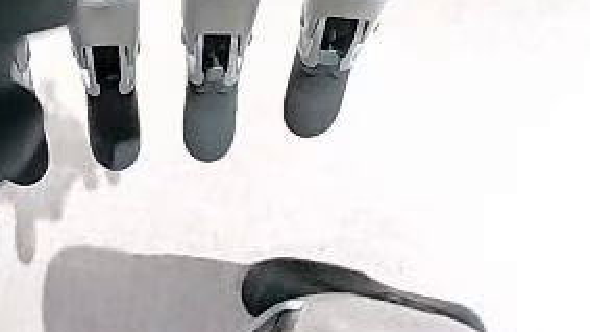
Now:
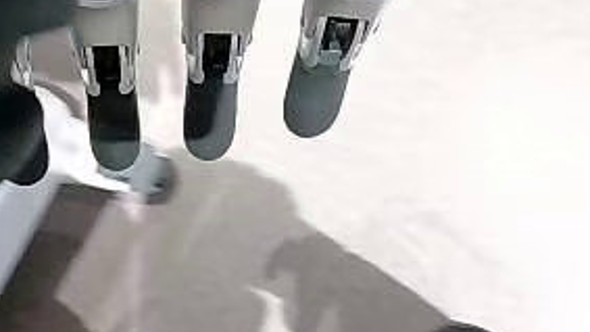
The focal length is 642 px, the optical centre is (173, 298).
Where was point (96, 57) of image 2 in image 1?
on the gripper
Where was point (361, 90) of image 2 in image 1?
hidden
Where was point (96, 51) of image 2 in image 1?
on the gripper
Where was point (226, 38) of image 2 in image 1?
on the gripper
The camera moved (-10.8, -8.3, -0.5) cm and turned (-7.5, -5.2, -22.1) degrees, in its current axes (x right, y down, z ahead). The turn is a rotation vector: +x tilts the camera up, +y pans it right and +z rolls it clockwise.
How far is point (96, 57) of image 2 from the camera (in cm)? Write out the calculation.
Same point in image 1: it moves with the camera, so can't triangulate
Depth ≈ 14.4 cm
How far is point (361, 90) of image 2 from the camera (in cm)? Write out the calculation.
Same point in image 1: hidden, so can't triangulate
Depth ≈ 61.6 cm
